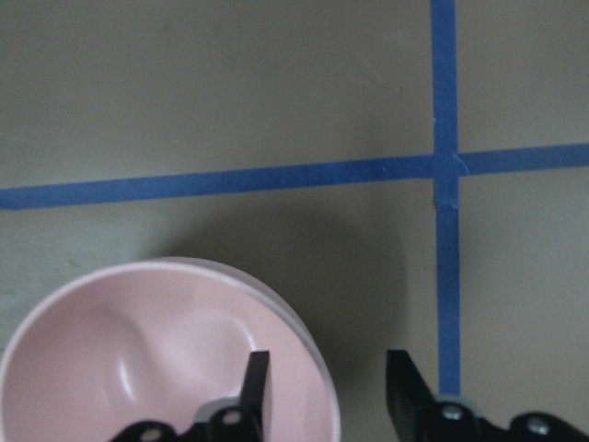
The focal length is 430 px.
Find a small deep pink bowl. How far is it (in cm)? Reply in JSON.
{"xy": [150, 340], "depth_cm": 19.3}
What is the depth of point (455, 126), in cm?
17.8
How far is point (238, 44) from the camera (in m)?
0.18
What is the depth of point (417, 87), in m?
0.18
